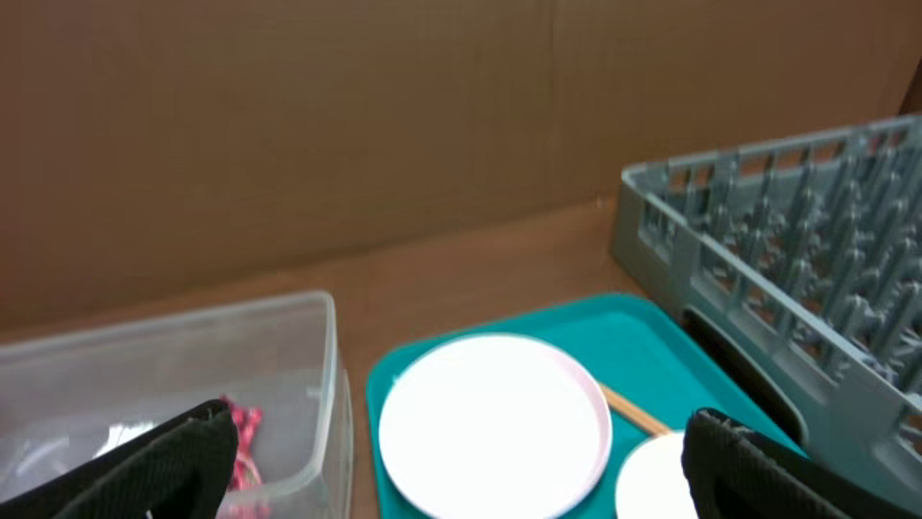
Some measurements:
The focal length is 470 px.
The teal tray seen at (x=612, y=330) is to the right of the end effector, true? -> Yes.
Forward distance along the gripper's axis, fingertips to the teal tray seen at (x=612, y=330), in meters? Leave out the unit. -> 0.328
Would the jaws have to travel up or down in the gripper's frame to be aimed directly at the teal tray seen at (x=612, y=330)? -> down
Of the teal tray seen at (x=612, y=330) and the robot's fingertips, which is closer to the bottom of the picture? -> The robot's fingertips.
